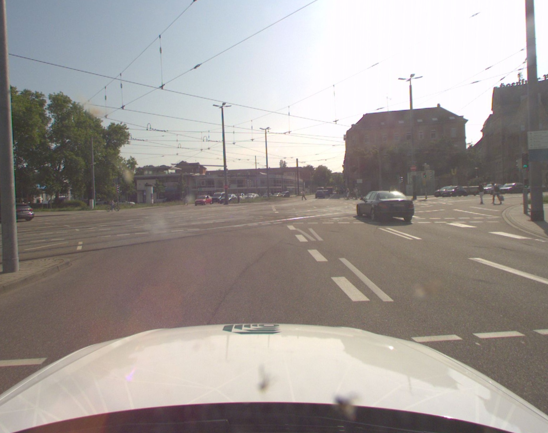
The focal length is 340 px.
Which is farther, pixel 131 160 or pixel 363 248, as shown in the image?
pixel 131 160

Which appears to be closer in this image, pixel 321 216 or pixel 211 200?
pixel 321 216

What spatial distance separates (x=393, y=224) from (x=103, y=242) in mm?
11715

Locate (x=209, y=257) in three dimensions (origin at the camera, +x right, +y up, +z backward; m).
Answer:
(-1.61, -0.98, -8.42)

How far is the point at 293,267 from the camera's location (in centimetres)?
729

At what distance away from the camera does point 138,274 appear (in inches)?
262

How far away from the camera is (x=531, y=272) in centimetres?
691

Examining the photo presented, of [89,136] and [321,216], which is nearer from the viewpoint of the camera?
[321,216]

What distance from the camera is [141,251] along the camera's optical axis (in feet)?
30.2

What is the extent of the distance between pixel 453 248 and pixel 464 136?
80071 mm

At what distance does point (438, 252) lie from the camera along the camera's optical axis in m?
9.06

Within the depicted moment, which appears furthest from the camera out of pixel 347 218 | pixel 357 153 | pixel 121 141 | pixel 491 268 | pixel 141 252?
pixel 357 153

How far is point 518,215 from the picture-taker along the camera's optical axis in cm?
1865

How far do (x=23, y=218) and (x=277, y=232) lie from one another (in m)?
21.6

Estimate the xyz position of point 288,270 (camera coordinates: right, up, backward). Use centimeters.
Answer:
(26, -104, -697)

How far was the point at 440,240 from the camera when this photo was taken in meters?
10.9

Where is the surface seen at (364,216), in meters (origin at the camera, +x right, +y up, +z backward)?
(4.84, 0.05, -19.39)

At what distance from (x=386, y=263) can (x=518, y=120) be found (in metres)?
92.3

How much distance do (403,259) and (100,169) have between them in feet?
212

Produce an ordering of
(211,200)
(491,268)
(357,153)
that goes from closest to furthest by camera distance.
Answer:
1. (491,268)
2. (211,200)
3. (357,153)

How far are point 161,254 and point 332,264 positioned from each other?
434 cm

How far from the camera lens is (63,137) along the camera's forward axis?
50.9 meters

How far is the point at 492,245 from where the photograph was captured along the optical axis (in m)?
10.0
